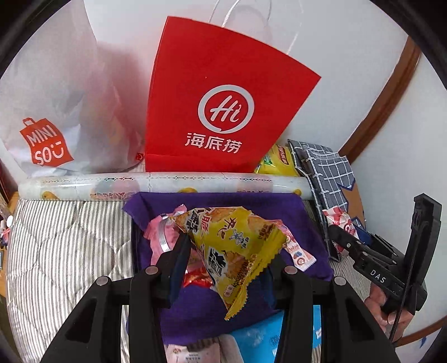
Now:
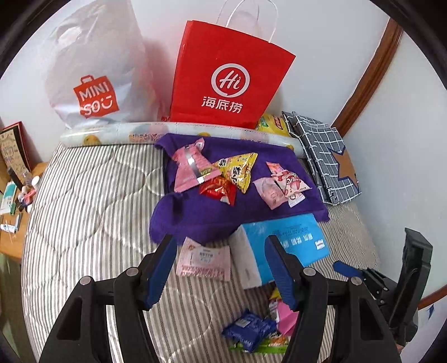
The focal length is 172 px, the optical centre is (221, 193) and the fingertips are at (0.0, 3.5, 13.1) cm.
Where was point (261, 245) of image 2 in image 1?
[255, 355]
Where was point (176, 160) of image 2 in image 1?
[149, 237]
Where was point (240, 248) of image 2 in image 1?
[232, 353]
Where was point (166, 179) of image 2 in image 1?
[139, 258]
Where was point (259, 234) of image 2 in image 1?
[254, 345]
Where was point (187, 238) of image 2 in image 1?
[170, 345]
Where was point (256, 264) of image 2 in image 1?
out of view
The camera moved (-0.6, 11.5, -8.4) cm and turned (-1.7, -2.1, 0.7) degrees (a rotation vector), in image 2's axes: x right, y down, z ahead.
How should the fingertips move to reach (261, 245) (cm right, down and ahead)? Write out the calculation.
In image 1: (255, 355)
Lens distortion: too large to triangulate
Depth by eye ≈ 21.4 cm
Right of the camera ≈ 5.3 cm
Down from the camera ≈ 6.7 cm
From the fingertips = (right, down, depth) - fingertips = (5.3, 6.7, 21.4) - (0.0, 3.5, 13.1) = (5.3, 3.2, 8.3) cm
If I closed now, would that point be between the fingertips? no
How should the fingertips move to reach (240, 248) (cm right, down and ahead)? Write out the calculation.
In image 1: (232, 353)
Lens distortion: too large to triangulate
Depth by eye ≈ 23.0 cm
Right of the camera ≈ 2.7 cm
Down from the camera ≈ 7.7 cm
From the fingertips = (right, down, depth) - fingertips = (2.7, 7.7, 23.0) - (0.0, 3.5, 13.1) = (2.7, 4.2, 9.9) cm
If I closed now, would that point be between the fingertips? no
